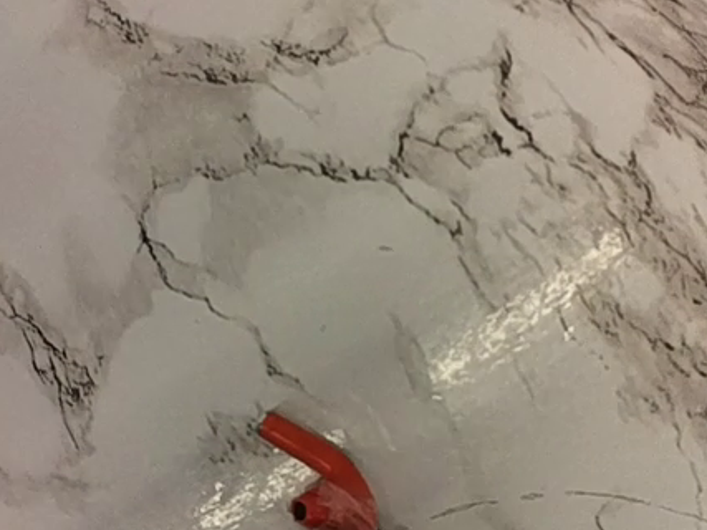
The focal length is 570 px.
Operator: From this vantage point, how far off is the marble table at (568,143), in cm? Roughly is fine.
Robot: Approximately 13 centimetres.
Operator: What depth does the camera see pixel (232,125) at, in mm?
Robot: Approximately 133 millimetres.
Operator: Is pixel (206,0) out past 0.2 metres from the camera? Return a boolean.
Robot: False
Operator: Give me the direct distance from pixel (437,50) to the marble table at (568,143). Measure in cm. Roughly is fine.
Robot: Approximately 4 centimetres.
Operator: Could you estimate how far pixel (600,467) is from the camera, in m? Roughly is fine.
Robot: Approximately 0.11 metres.
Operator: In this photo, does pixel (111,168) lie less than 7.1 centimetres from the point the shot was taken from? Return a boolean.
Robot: False
